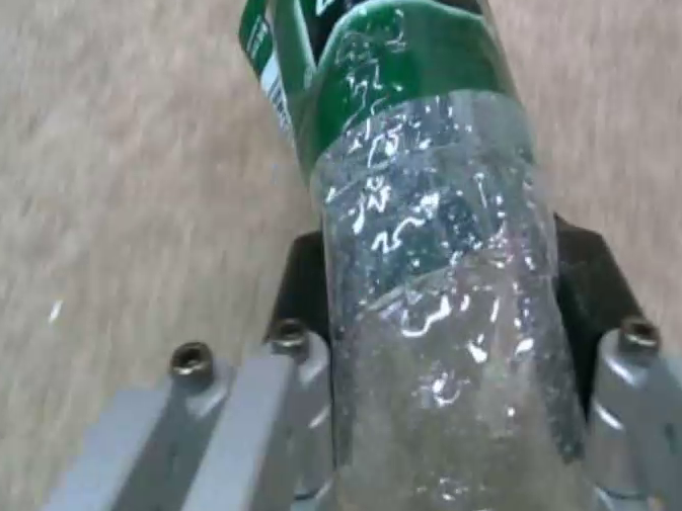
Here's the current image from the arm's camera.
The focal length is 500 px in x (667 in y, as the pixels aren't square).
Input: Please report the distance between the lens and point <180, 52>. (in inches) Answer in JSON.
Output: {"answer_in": 7.3}
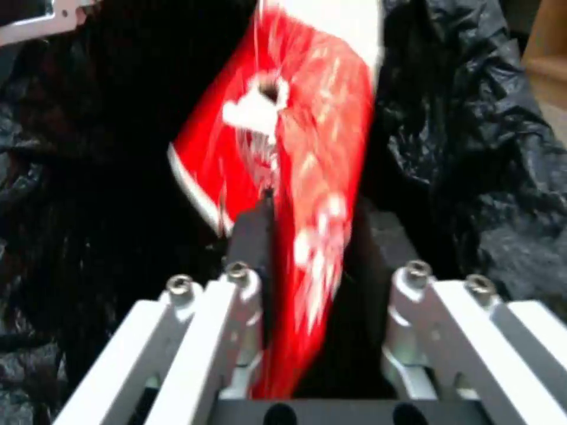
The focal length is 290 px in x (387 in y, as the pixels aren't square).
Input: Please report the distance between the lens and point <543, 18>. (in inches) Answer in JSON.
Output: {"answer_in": 31.5}
